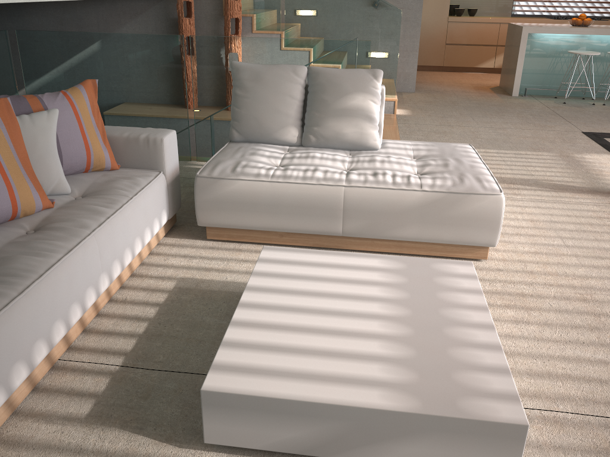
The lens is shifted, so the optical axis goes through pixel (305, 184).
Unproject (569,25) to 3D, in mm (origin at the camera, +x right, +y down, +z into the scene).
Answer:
(3535, -2118, 7029)

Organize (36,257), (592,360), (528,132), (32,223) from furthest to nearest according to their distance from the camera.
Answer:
(528,132) → (32,223) → (592,360) → (36,257)

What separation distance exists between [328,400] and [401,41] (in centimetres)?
619

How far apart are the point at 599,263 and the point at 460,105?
3.99 m

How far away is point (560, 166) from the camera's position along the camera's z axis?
4.25 meters

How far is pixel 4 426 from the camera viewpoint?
65.8 inches

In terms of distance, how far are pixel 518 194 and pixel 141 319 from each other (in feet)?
8.69

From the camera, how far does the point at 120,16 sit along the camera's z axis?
594 cm

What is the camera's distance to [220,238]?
2.89 meters

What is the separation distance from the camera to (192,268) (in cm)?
263

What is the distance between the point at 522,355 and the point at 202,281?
1.43 meters

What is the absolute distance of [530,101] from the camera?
6752 mm

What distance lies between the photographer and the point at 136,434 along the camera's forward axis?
5.43 feet

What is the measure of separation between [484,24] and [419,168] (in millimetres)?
6701

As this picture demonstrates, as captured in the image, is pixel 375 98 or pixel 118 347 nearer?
pixel 118 347

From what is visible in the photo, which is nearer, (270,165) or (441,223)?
(441,223)

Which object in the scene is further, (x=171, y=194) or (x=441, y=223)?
(x=171, y=194)

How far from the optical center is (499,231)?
263cm

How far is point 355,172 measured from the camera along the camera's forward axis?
2.82 meters

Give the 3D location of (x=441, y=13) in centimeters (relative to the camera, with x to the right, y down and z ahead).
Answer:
(226, -283, 871)

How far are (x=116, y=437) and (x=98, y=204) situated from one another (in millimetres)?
1034

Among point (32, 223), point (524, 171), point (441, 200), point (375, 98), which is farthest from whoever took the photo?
point (524, 171)

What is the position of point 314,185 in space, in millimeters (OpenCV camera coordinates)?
(50, 8, 2680)
